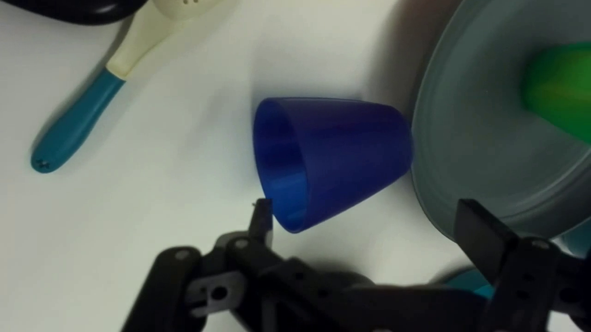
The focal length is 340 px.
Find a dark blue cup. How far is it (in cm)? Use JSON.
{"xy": [333, 143], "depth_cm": 17.5}
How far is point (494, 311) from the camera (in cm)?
7.7
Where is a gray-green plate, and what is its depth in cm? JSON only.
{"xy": [497, 158], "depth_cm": 28.7}
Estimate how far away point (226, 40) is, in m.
0.194
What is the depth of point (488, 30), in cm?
23.2
